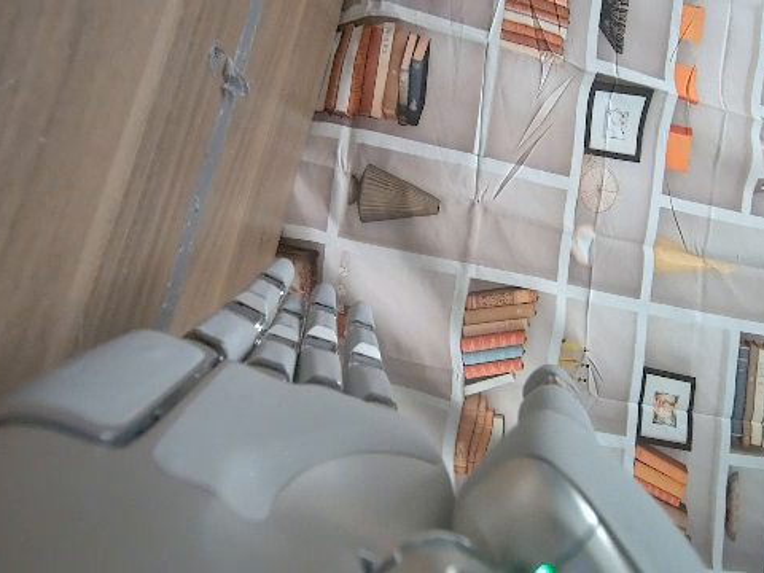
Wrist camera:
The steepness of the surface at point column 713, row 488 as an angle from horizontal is 88 deg.
